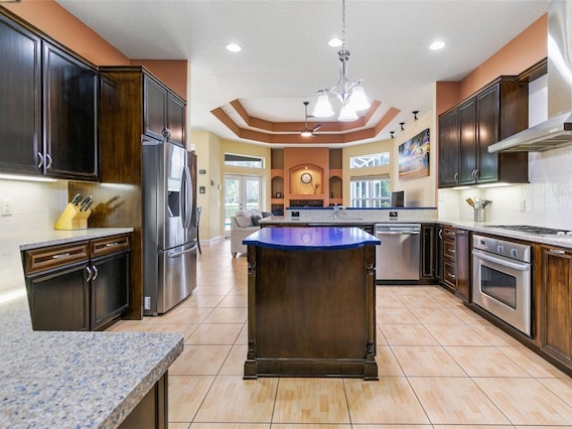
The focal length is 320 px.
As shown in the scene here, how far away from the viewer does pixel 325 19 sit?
129 inches

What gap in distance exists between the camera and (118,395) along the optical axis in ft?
1.55

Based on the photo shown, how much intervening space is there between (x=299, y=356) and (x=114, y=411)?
1934mm

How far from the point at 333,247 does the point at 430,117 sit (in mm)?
5411

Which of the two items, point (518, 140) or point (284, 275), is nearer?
point (284, 275)

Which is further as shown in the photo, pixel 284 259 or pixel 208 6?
pixel 208 6

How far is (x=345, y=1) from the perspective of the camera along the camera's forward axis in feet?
9.73

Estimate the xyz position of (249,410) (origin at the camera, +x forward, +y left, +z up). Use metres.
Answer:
(1.86, 0.21, -1.12)

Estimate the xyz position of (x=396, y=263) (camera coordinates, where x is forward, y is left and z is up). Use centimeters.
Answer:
(445, -154, -68)

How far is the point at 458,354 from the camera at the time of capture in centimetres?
243

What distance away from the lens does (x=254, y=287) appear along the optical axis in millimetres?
2197

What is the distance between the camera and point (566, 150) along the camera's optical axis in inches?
112

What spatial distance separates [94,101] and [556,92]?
4.17m

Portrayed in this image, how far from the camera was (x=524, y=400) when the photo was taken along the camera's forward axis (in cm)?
187

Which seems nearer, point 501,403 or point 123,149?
point 501,403

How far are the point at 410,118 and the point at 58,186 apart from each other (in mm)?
6560

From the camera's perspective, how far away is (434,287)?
4346mm

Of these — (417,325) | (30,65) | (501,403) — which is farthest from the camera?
(417,325)

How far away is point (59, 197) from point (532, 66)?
4.76m

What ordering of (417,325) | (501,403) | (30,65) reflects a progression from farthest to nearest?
1. (417,325)
2. (30,65)
3. (501,403)

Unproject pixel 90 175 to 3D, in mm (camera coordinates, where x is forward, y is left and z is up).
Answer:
(3092, 1811, 359)

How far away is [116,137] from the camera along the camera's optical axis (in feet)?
10.6

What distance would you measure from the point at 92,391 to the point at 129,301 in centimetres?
312
